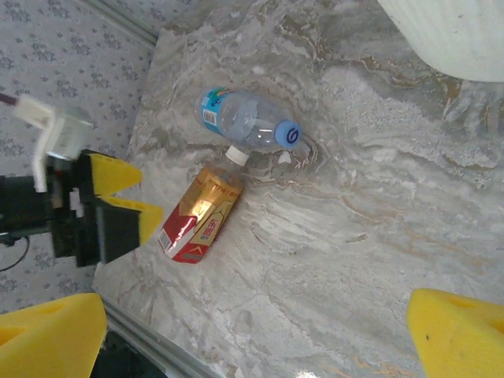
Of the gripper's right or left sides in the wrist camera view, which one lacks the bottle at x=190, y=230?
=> Right
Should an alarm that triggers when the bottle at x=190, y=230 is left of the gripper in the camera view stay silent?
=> No
